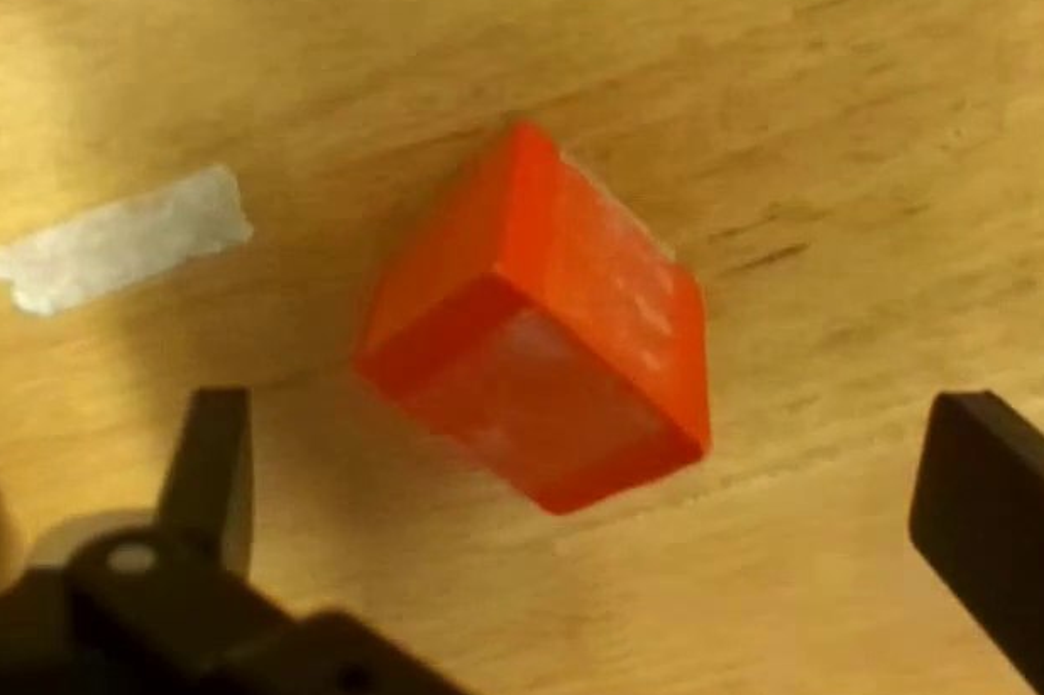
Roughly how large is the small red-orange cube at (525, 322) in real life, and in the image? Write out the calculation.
Actual span ~ 5.0 cm
Endpoints: (422, 227), (683, 468)
Span in the image = sqrt((683 - 422)**2 + (468 - 227)**2) = 355 px
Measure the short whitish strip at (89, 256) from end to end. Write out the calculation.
Actual span ~ 4.0 cm
Endpoints: (7, 287), (240, 200)
Span in the image = sqrt((240 - 7)**2 + (287 - 200)**2) = 249 px
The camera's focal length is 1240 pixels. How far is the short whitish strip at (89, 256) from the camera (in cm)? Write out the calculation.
Depth = focal length * actual span / span in the image = 1240 * 4.0 / 249 = 19.9 cm
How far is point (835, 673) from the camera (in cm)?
22.6
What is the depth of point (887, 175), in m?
0.187
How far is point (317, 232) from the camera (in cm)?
19.2
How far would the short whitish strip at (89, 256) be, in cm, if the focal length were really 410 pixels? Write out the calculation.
Depth = focal length * actual span / span in the image = 410 * 4.0 / 249 = 6.6 cm
